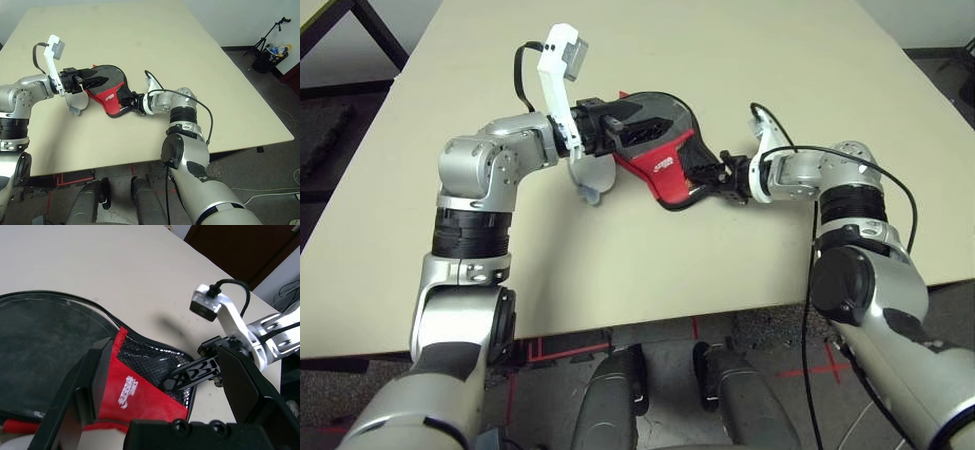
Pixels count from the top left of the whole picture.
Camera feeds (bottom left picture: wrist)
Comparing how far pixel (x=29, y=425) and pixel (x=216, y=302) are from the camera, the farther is pixel (x=216, y=302).
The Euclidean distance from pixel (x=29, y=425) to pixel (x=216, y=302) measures 25.3cm.
